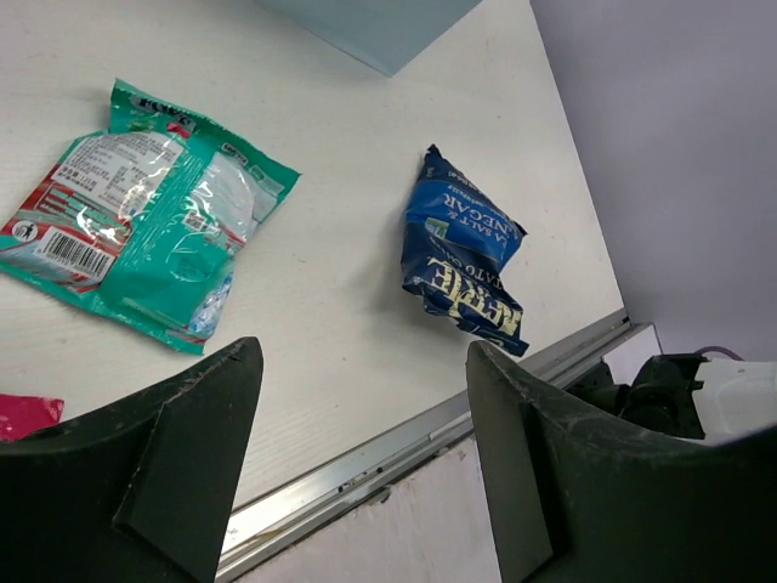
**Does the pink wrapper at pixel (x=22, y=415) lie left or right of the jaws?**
Left.

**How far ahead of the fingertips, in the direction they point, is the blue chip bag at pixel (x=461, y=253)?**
23.1 centimetres.

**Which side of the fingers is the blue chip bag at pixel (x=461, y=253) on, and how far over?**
Right by 8.0 centimetres.

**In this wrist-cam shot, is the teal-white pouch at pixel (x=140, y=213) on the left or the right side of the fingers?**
Left.

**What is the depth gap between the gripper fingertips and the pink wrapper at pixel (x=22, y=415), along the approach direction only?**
2.5 centimetres.

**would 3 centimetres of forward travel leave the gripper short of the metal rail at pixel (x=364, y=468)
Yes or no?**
Yes.

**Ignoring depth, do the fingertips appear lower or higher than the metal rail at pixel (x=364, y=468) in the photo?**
Higher.

